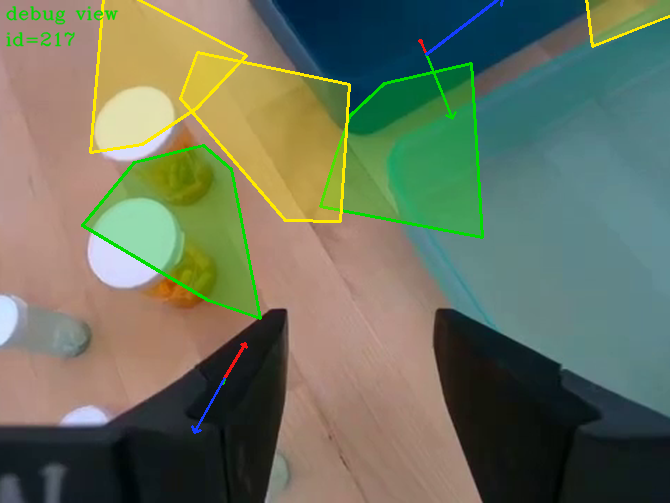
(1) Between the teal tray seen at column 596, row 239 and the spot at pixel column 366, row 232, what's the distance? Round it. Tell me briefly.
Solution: approx 12 centimeters
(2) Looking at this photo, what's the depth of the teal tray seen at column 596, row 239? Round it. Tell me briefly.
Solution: Estimated at 25 centimeters.
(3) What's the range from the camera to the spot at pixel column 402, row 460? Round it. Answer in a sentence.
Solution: I'd say 22 centimeters.
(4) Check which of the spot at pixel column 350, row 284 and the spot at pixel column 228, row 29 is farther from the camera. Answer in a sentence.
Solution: My answer is the spot at pixel column 228, row 29.
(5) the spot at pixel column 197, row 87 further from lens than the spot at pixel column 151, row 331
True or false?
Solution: true
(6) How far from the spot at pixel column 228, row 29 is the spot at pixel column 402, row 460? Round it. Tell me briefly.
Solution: About 30 centimeters apart.
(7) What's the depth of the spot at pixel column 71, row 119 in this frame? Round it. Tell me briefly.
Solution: About 31 centimeters.
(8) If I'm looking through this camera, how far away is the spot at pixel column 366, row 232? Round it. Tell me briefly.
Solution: Depth: 26 centimeters.
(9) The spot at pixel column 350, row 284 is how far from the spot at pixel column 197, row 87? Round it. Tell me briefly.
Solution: 17 centimeters or so.
